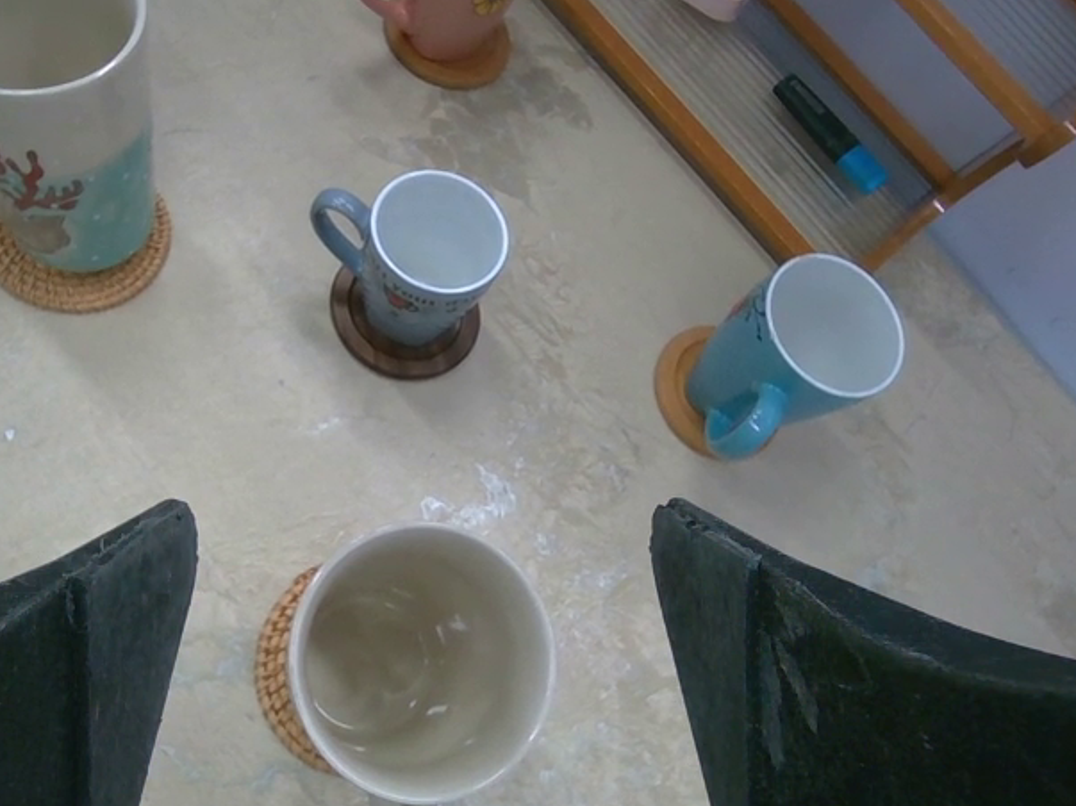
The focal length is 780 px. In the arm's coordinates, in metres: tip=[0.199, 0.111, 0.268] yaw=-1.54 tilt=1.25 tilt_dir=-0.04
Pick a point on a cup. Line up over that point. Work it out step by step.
Cup: at (25, 66)
Where the gripper would land: (319, 638)
Error right in the image ~ -0.151 m
Error up in the image ~ 0.238 m
Image right, in the arm's axes = (cos(yaw), sin(yaw)) = (cos(-1.54), sin(-1.54)) = (0.031, -1.000)
Image up, in the arm's axes = (-sin(yaw), cos(yaw)) = (1.000, 0.031)
Move = error right * image right + error up * image up = -0.151 * (0.031, -1.000) + 0.238 * (1.000, 0.031) = (0.233, 0.158) m
Goal = tip + move = (0.199, 0.111) + (0.233, 0.158) = (0.432, 0.269) m
Length of the move = sqrt(0.233**2 + 0.158**2) = 0.282 m
Lined up already (within 0.02 m)? 0.282 >= 0.02, so no
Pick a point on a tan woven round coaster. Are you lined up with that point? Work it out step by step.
Tan woven round coaster: at (47, 287)
Where the gripper would land: (319, 638)
Error right in the image ~ -0.153 m
Error up in the image ~ 0.177 m
Image right, in the arm's axes = (cos(yaw), sin(yaw)) = (cos(-1.54), sin(-1.54)) = (0.031, -1.000)
Image up, in the arm's axes = (-sin(yaw), cos(yaw)) = (1.000, 0.031)
Move = error right * image right + error up * image up = -0.153 * (0.031, -1.000) + 0.177 * (1.000, 0.031) = (0.172, 0.158) m
Goal = tip + move = (0.199, 0.111) + (0.172, 0.158) = (0.371, 0.269) m
Length of the move = sqrt(0.172**2 + 0.158**2) = 0.234 m
Lined up (within 0.02 m)? 0.234 >= 0.02, so no
